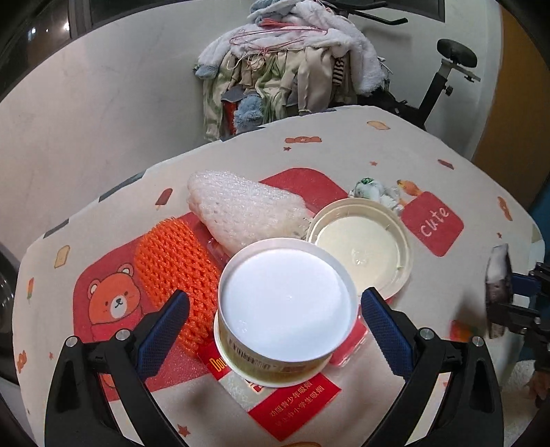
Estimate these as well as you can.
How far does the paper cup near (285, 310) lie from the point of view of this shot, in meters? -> Approximately 0.090 m.
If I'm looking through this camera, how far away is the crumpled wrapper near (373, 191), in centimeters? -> It's about 19.0 cm away.
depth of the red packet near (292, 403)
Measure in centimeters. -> Maybe 9.9 cm.
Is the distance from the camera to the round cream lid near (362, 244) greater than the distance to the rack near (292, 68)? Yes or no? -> No
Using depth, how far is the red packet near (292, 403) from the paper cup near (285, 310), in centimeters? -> I get 7.6 cm.
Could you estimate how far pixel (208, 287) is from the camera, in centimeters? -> It's roughly 14.7 cm from the lens.
